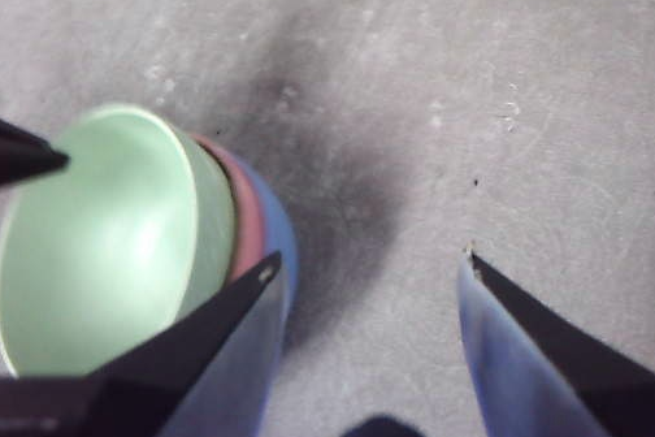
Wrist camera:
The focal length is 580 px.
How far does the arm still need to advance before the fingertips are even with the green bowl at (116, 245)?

7.1 inches

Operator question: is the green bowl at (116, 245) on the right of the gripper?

No

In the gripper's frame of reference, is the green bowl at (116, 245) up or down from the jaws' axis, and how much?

3.9 inches down

